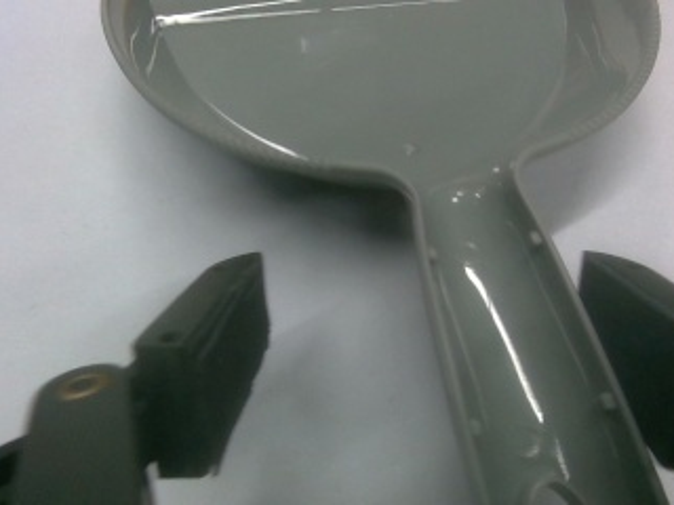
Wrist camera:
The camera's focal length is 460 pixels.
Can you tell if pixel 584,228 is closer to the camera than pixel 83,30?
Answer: yes
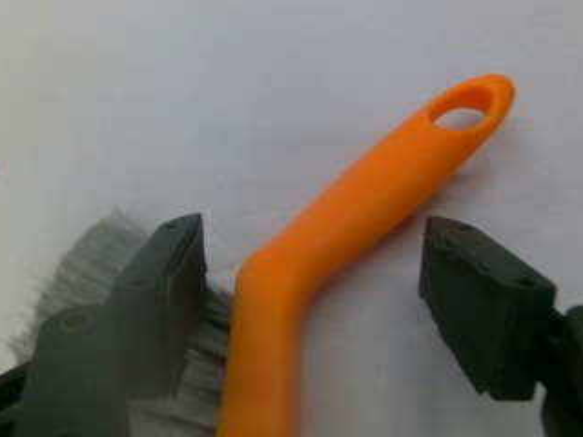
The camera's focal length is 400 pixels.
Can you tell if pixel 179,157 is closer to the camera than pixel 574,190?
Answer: no
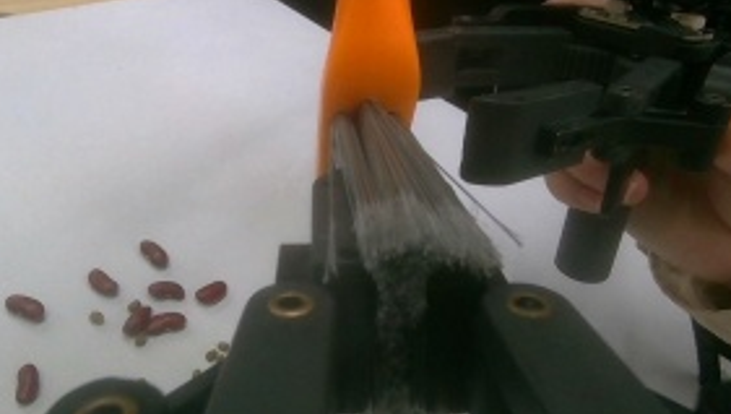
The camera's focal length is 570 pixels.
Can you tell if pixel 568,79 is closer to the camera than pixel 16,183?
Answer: yes
